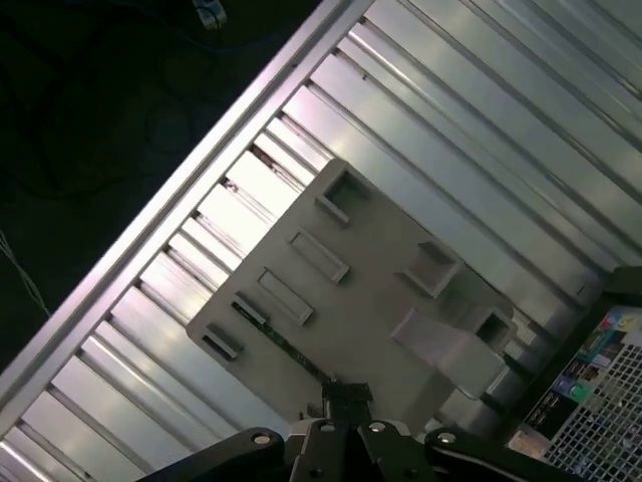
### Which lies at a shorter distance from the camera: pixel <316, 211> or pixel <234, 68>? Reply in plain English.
Pixel <316, 211> is nearer.

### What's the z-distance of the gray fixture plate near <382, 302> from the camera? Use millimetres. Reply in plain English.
Roughly 351 millimeters.

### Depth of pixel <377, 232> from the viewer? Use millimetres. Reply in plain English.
Depth: 353 millimeters.

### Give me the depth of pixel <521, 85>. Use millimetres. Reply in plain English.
Maybe 370 millimeters.

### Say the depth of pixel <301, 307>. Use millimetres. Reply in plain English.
The camera is 340 millimeters from pixel <301, 307>.

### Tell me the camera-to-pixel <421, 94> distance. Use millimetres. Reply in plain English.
Around 369 millimeters.

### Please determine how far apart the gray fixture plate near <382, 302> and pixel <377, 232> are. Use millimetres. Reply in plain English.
Around 62 millimeters.

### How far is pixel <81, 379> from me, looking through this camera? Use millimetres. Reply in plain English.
Roughly 350 millimeters.

